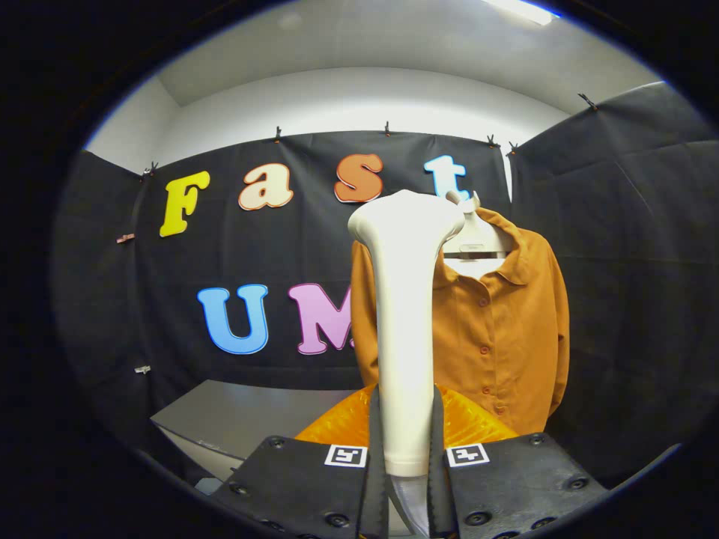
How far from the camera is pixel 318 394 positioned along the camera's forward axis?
0.529m

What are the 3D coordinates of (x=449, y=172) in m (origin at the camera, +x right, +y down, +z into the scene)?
(0.399, -0.530, 1.011)

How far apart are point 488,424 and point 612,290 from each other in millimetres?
823

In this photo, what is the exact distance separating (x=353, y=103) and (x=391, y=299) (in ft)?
4.363

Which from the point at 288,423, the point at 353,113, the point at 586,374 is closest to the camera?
the point at 288,423

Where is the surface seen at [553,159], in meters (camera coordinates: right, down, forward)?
(0.776, -0.558, 0.688)

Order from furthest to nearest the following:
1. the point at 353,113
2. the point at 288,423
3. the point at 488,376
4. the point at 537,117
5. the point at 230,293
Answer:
the point at 537,117 → the point at 353,113 → the point at 230,293 → the point at 288,423 → the point at 488,376

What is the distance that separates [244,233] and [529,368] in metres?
1.039

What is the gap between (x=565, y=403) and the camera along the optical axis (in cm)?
55.9

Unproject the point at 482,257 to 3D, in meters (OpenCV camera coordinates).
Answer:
(0.218, -0.026, 0.399)

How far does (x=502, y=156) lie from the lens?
1.052 m

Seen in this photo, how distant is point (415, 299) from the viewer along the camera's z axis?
0.425 ft

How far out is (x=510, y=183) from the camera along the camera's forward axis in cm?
105.6

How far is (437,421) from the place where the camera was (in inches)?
3.32

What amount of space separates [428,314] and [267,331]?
0.903m

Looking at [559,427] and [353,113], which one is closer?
[559,427]

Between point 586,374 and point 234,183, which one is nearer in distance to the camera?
point 586,374

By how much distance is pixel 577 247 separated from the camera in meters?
0.629

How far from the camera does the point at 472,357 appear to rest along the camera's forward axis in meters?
0.361

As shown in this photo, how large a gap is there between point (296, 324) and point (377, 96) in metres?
1.348

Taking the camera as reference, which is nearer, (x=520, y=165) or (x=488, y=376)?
(x=488, y=376)

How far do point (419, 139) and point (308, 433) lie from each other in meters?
1.260

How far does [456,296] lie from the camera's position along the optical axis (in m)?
0.377
